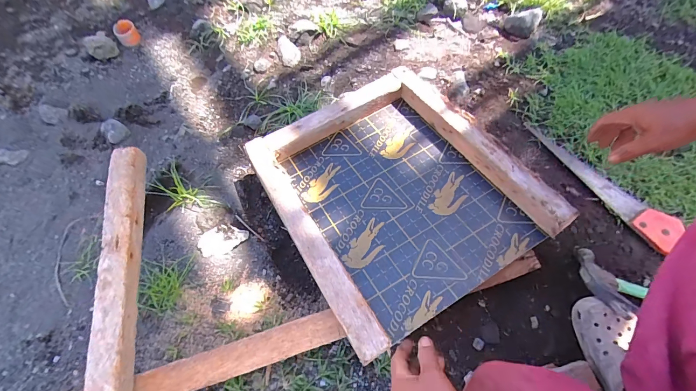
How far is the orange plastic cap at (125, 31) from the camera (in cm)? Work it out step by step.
Edge pixels: (118, 20), (135, 46)
Real size ≈ 9.4 cm
Size in the image = sqrt((135 - 118)^2 + (46 - 20)^2) = 31 px
Focal length ≈ 330 px
Depth = focal length * real size / size in the image = 330 * 9.4 / 31 = 100.1 cm
